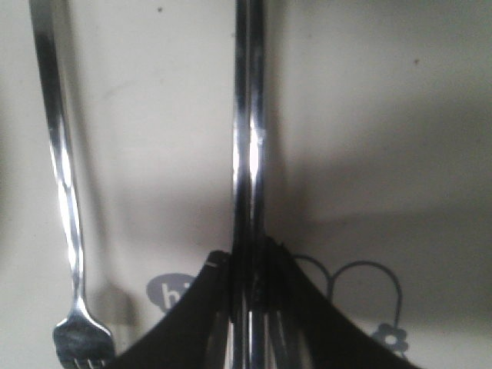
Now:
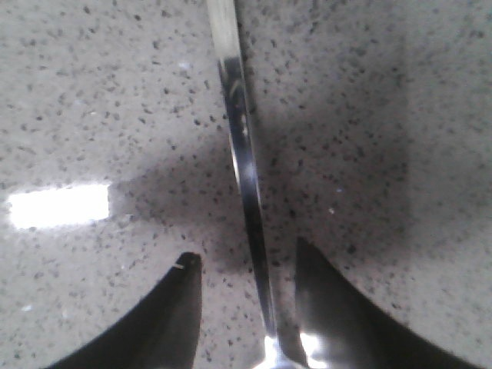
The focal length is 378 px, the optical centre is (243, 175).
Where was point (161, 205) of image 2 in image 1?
out of view
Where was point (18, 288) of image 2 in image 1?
out of view
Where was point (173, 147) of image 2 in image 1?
out of view
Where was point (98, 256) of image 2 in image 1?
out of view
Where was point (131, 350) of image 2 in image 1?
on the gripper
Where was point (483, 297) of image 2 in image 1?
out of view
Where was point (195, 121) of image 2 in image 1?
out of view
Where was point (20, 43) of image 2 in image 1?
out of view
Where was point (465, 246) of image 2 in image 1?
out of view
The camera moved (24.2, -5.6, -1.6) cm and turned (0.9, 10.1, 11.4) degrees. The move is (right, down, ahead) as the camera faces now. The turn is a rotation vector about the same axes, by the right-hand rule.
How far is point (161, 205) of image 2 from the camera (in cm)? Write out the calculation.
In image 1: out of view, so can't triangulate
Depth ≈ 13.8 cm
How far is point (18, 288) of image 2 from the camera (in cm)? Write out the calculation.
In image 1: out of view, so can't triangulate
Depth ≈ 14.3 cm
